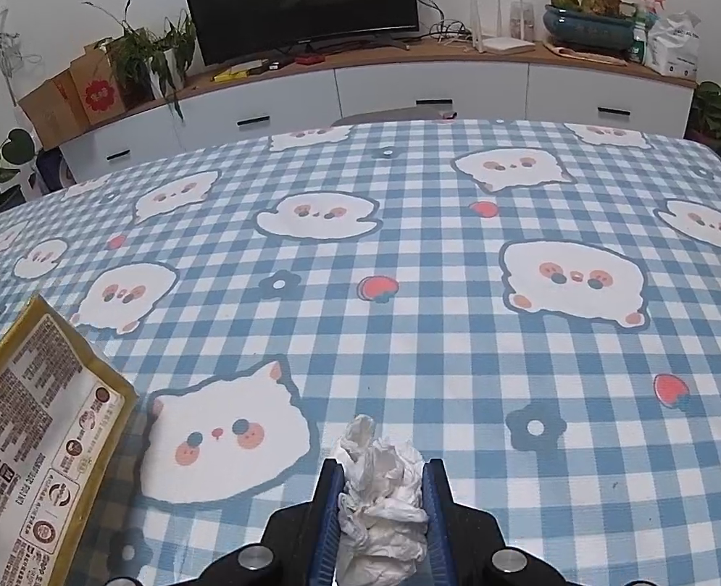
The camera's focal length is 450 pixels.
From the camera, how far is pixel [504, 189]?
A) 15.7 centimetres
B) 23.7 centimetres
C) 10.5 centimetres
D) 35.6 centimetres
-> D
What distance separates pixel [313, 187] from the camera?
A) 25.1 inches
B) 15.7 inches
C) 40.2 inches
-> B
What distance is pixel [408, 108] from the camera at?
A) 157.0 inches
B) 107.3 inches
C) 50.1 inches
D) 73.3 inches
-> C
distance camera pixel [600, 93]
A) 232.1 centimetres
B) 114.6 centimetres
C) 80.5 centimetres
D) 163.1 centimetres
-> B
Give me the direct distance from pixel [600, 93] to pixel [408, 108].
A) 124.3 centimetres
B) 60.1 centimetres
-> B
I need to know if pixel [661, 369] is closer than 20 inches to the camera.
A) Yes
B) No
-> A
